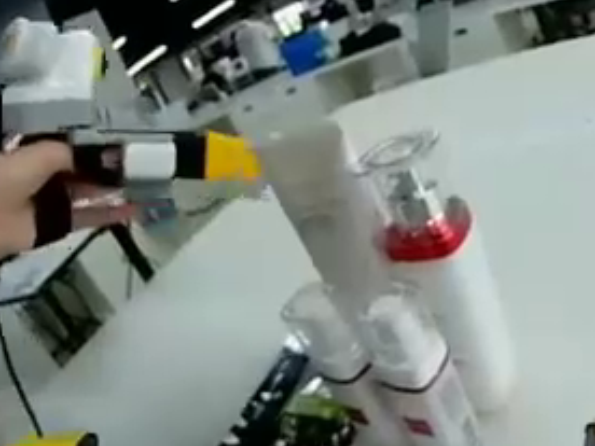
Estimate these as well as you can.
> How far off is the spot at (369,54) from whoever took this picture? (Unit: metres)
2.59 m
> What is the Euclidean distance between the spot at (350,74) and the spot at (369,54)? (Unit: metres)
0.34 m
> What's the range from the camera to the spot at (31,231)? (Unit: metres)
0.27 m
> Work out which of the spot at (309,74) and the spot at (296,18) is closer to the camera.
The spot at (309,74)
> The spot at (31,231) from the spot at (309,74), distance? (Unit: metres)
2.78 m
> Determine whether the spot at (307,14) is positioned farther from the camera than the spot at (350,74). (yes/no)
Yes
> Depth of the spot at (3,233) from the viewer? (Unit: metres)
0.25 m
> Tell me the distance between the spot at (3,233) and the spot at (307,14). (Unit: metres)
5.69 m
